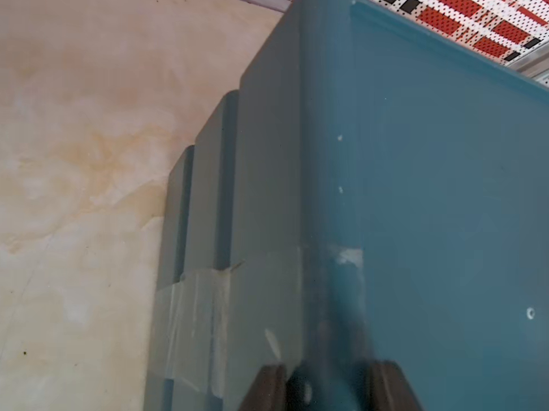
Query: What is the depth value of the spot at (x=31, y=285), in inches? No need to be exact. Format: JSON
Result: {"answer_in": 10}
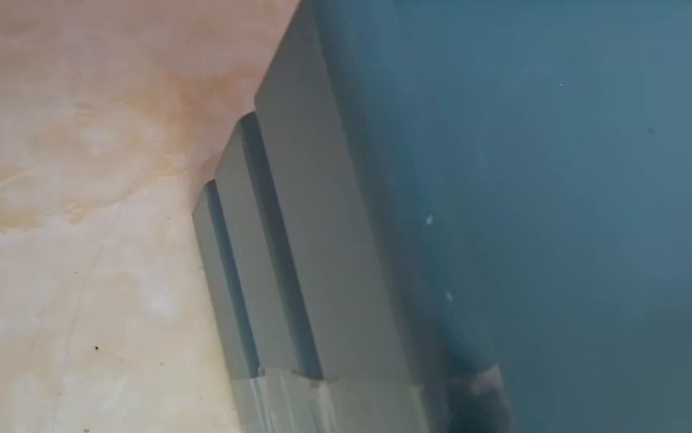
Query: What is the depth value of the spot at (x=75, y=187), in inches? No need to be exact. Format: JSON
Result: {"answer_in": 12}
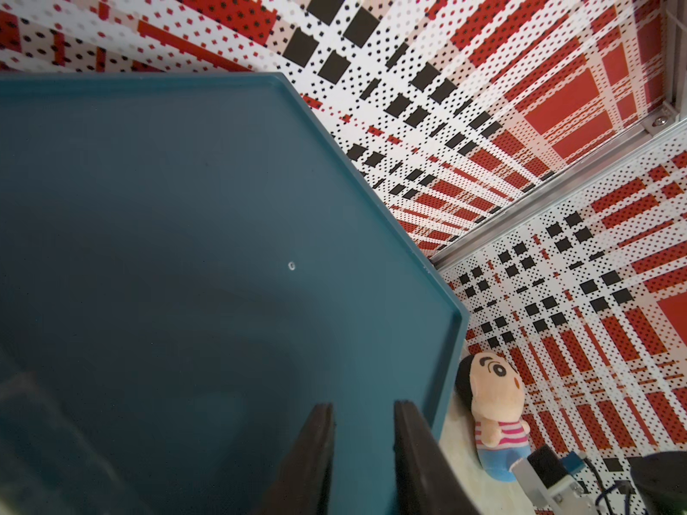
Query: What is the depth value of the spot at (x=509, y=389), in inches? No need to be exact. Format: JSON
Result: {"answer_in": 17}
